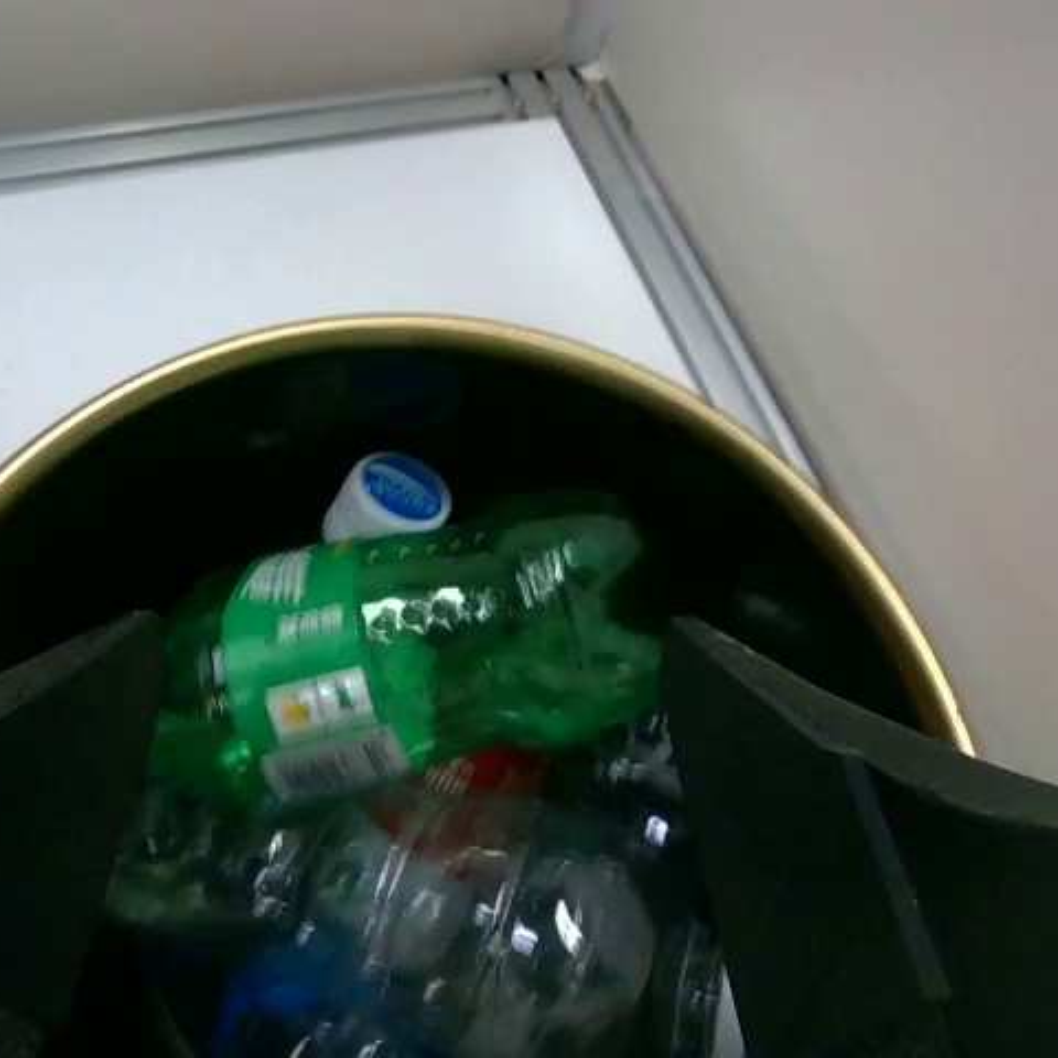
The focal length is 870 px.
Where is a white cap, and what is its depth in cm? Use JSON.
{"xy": [391, 494], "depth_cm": 23.7}
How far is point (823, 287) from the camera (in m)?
0.489
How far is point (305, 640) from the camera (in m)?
0.191
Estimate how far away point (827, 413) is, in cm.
51.0
